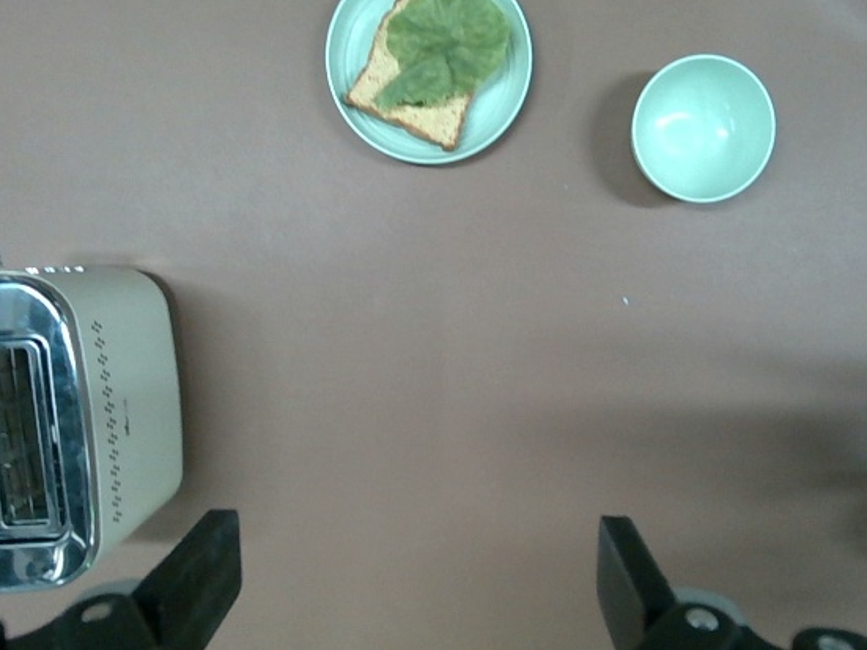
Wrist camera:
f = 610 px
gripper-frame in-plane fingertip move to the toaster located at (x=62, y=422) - Left by 0.29 m, then down by 0.04 m
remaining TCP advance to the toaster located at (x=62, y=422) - 0.29 m
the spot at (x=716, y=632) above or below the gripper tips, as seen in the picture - Below
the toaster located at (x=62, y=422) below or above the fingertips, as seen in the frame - Above
